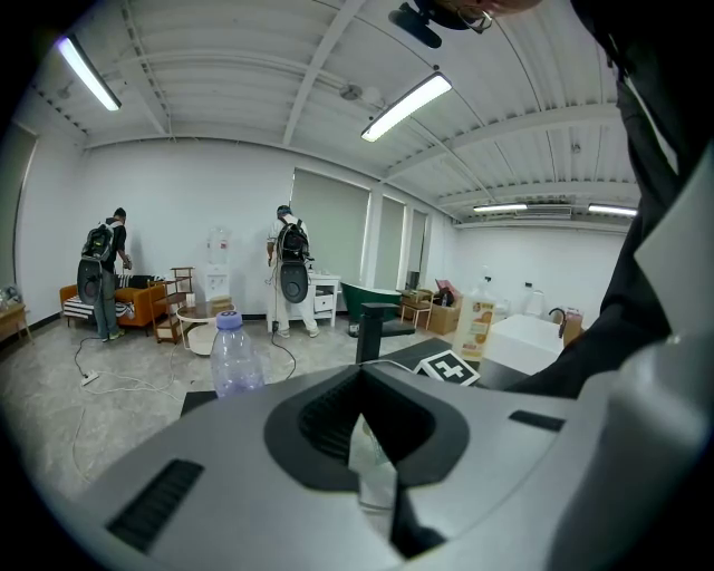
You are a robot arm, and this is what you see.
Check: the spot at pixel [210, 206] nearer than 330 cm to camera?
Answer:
Yes.
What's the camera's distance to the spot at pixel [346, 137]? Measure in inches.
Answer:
79.4 in.
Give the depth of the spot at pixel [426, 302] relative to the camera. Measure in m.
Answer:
3.035 m.
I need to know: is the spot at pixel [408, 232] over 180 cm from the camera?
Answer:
Yes.
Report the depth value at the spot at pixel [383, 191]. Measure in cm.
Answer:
322.1 cm.
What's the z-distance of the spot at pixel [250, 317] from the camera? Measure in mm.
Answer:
2302 mm.
